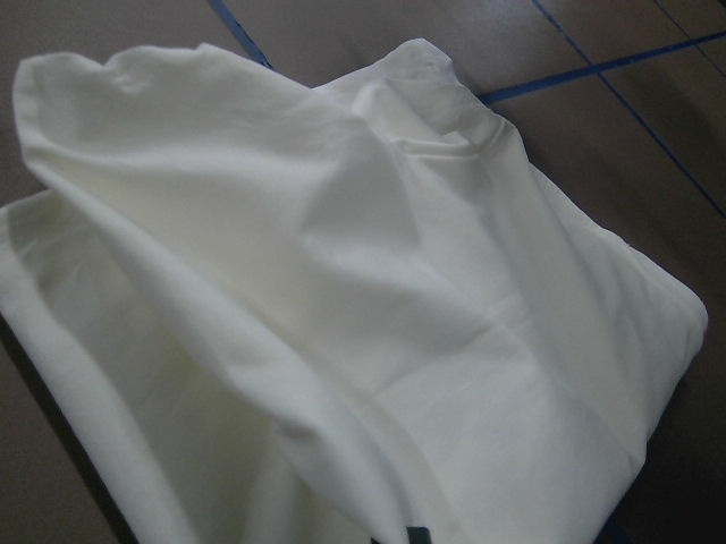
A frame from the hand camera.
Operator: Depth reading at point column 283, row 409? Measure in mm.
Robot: I'd say 167 mm.
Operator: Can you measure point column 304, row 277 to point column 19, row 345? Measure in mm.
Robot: I get 106 mm.
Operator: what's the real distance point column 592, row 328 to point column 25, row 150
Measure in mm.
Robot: I get 287 mm.
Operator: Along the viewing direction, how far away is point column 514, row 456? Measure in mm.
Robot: The depth is 225 mm.
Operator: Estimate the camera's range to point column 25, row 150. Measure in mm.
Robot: I'd say 201 mm.
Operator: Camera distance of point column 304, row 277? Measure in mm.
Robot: Roughly 227 mm.
